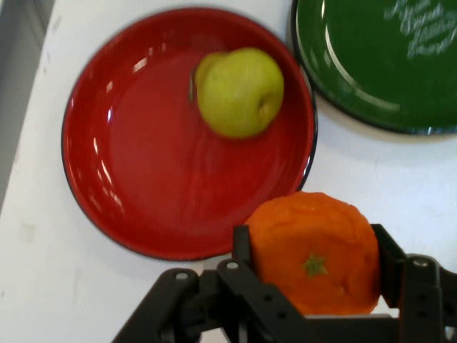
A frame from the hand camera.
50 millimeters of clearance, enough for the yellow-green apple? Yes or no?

no

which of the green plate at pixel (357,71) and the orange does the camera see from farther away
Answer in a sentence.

The more distant is the green plate.

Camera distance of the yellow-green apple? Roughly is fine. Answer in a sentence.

Its depth is about 361 millimeters.

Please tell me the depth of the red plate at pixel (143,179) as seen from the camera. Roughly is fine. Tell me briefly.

437 millimeters or so.

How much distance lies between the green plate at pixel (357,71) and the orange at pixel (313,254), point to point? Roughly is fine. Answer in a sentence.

It's about 296 millimeters.

